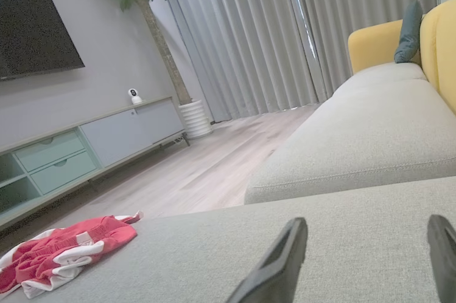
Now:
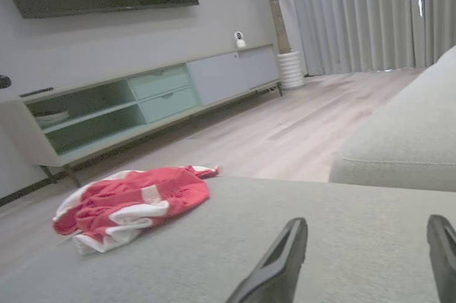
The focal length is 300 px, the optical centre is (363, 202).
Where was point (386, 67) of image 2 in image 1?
[291, 106]
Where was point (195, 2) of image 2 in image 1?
[79, 64]
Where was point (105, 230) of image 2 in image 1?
[51, 271]
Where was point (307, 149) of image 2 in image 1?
[224, 192]
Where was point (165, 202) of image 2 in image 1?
[101, 241]
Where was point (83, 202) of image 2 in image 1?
[16, 260]
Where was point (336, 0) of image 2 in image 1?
[232, 49]
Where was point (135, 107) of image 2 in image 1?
[25, 180]
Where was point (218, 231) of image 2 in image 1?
[153, 252]
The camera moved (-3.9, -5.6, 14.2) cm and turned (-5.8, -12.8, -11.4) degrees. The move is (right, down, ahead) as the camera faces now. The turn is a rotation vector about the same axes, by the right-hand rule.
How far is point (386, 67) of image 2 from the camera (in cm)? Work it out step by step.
Match in image 1: (291, 106)
Lens distortion: small
With the camera's turn undone = (291, 106) rotated by (5.8, 12.8, 11.4) degrees = (381, 68)
Disparity in x = 381 − 386 = -5 px, too small to triangulate
Depth ≈ 370.5 cm
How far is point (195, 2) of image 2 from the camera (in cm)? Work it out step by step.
Match in image 1: (79, 64)
Lens distortion: too large to triangulate
Depth ≈ 239.0 cm
